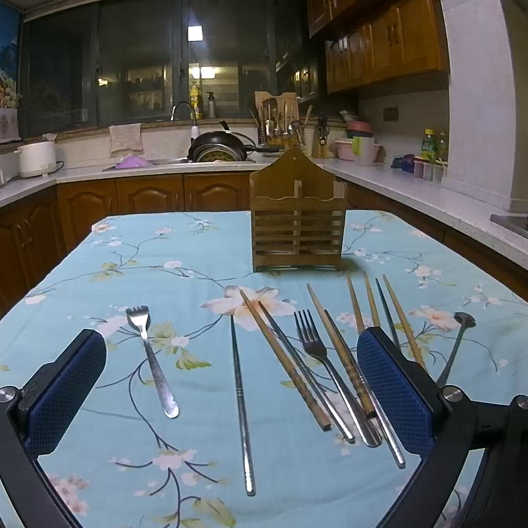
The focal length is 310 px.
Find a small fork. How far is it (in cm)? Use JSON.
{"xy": [153, 361], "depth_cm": 28.2}
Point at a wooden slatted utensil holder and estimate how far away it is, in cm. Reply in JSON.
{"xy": [297, 224], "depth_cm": 44.6}
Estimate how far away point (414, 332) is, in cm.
29.9
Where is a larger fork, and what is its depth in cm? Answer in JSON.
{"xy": [331, 368], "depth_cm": 26.3}
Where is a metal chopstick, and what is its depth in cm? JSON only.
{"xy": [242, 405], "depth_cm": 22.9}
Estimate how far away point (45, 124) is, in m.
1.948
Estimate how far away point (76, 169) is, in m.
1.802
